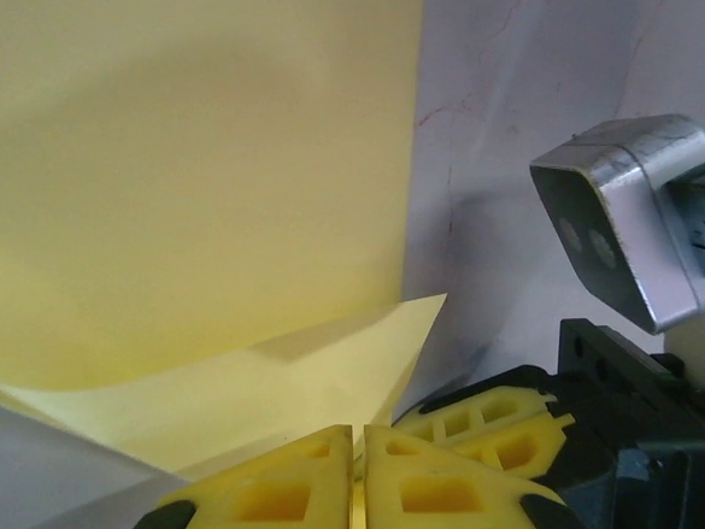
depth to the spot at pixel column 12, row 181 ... 7 centimetres.
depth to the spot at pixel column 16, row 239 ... 7 centimetres.
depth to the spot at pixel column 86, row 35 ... 7 centimetres.
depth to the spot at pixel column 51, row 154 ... 7 centimetres.
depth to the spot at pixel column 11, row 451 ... 7 centimetres.
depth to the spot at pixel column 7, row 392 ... 7 centimetres.
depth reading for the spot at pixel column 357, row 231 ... 12 centimetres.
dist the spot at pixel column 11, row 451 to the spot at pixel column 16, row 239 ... 3 centimetres.
